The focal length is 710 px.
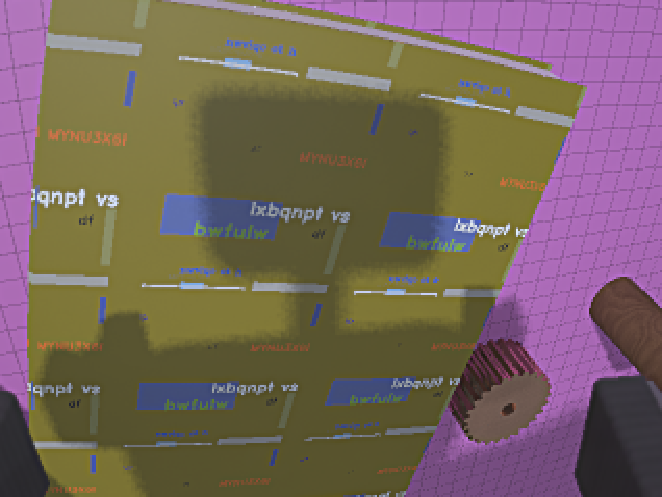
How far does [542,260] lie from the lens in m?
0.268

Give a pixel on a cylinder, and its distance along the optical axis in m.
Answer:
[650, 339], 0.261 m

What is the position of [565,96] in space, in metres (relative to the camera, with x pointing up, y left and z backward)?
(0.046, -0.069, -0.202)

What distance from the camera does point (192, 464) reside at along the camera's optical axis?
0.781 ft

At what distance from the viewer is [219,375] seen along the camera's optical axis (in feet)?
0.719

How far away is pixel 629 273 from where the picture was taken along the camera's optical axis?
0.290 meters

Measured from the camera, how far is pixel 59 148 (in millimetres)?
164

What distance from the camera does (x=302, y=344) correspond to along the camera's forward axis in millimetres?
223

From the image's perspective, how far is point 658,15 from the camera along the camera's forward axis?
221 mm

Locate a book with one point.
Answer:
[259, 265]

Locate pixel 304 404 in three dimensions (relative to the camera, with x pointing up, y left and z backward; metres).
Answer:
(-0.053, 0.009, -0.239)

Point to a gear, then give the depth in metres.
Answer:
(498, 391), 0.269 metres

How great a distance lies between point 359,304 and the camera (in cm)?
22.1
